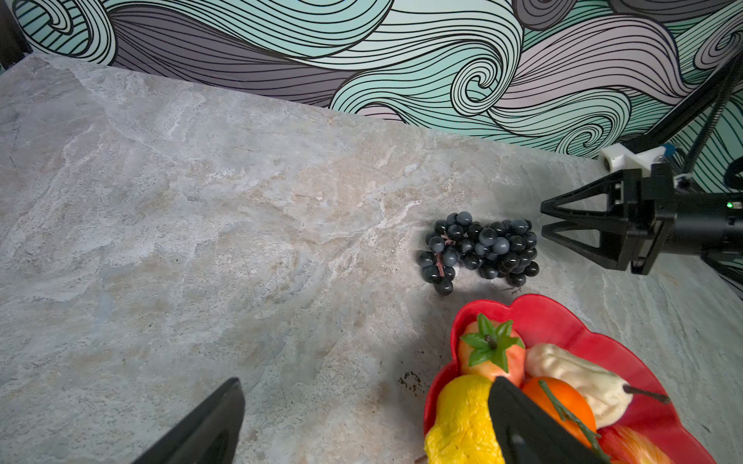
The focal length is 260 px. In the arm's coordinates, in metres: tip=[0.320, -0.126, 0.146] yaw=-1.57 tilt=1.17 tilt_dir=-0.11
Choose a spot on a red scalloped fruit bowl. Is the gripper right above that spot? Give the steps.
Red scalloped fruit bowl: pixel (563, 321)
Going straight down, the gripper lands at: (320, 426)
Offset right in the picture ≈ 0.231 m
Offset up in the picture ≈ 0.083 m
Picture right, in the arm's axes = (cos(yaw), sin(yaw)) = (cos(-1.57), sin(-1.57)) = (0.001, -1.000)
Picture up, in the arm's axes = (-sin(yaw), cos(yaw)) = (1.000, 0.001)
Move = offset right × picture right + offset up × picture up = 0.231 × (0.001, -1.000) + 0.083 × (1.000, 0.001) = (0.083, -0.231) m
New position = tip + move = (0.320, -0.126) + (0.083, -0.231) = (0.403, -0.357) m
Length of the move = √(0.083² + (-0.231)²) = 0.245 m
Lined up (within 0.02 m)? 0.245 ≥ 0.02, so no
